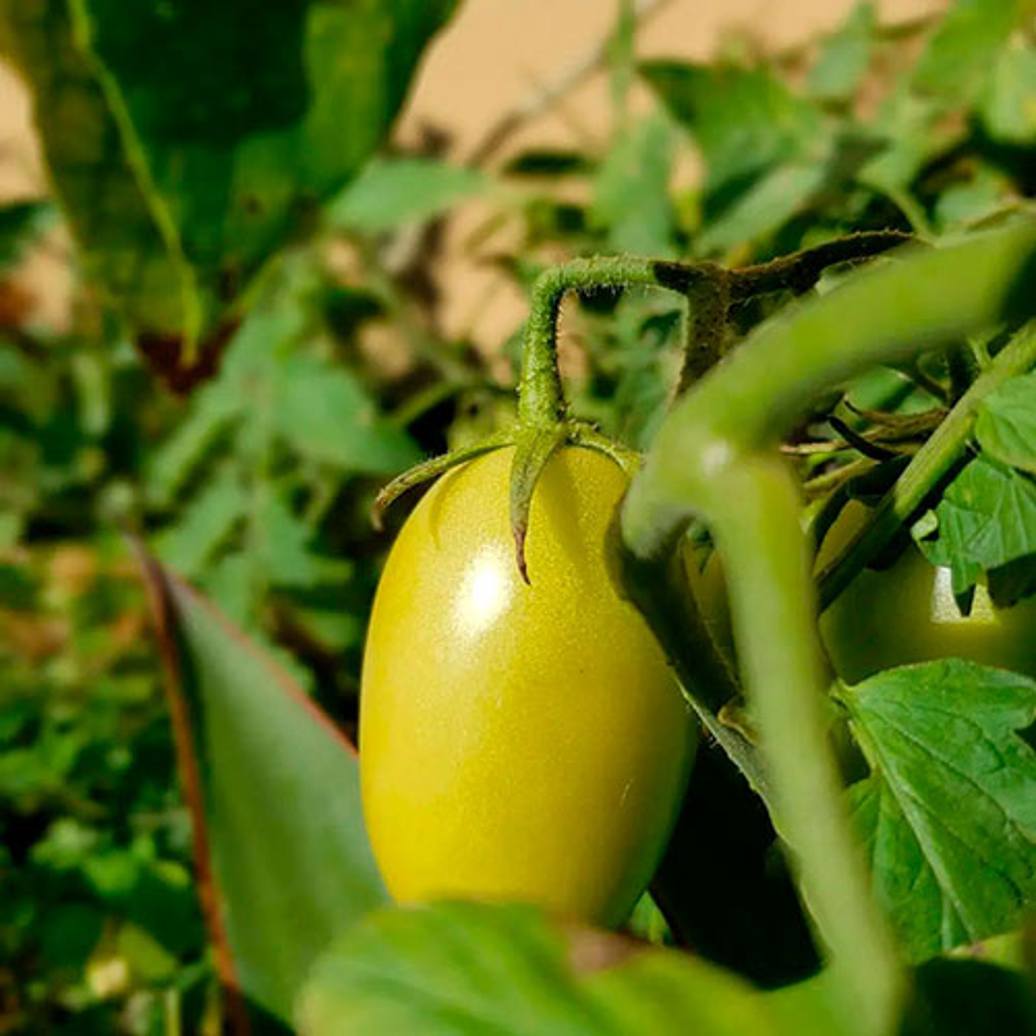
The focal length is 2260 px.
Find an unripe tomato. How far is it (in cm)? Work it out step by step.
Pixel: (519, 701)
Edge pixels: (498, 452), (531, 900)
Size in the image = √((531 - 498)² + (900 - 452)²) = 449 px
Physical size ≈ 5.3 cm
Distance from the camera = focal length × physical size / size in the image = 2260 × 5.3 / 449 = 26.7 cm
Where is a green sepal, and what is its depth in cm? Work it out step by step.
Pixel: (529, 477)
Edge pixels: (525, 581), (539, 425)
Size in the image = √((539 - 525)² + (581 - 425)²) = 157 px
Physical size ≈ 1.9 cm
Distance from the camera = focal length × physical size / size in the image = 2260 × 1.9 / 157 = 27.4 cm
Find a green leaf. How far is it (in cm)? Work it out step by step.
Pixel: (260, 802)
Edge pixels: (152, 562), (289, 1022)
Size in the image = √((289 - 152)² + (1022 - 562)²) = 480 px
Physical size ≈ 7.3 cm
Distance from the camera = focal length × physical size / size in the image = 2260 × 7.3 / 480 = 34.4 cm
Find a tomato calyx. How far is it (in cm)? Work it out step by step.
Pixel: (523, 469)
Edge pixels: (376, 500), (635, 450)
Size in the image = √((635 - 376)² + (500 - 450)²) = 264 px
Physical size ≈ 3.2 cm
Distance from the camera = focal length × physical size / size in the image = 2260 × 3.2 / 264 = 27.4 cm
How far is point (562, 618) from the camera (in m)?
0.265
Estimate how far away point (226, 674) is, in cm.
34.9
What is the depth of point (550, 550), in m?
0.267
